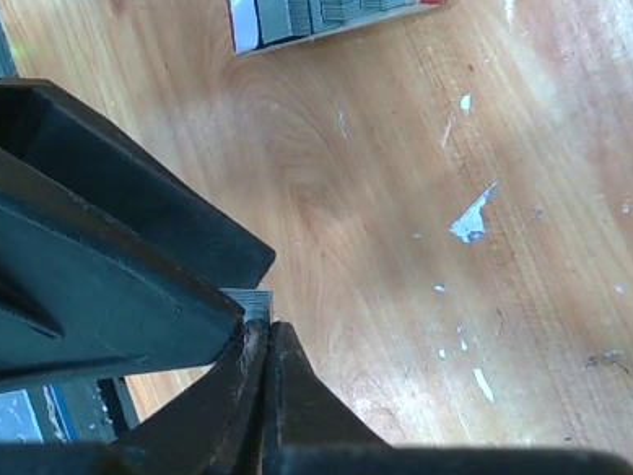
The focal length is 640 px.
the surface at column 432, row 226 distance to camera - 16.4 cm.
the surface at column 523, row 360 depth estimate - 15.3 cm.
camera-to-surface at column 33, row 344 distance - 12.6 cm.
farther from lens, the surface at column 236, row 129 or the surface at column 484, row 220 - The surface at column 236, row 129.
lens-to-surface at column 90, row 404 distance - 35.9 cm.
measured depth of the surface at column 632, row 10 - 12.1 cm.
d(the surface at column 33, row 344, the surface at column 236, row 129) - 10.8 cm.
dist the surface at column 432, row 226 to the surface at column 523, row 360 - 4.0 cm.
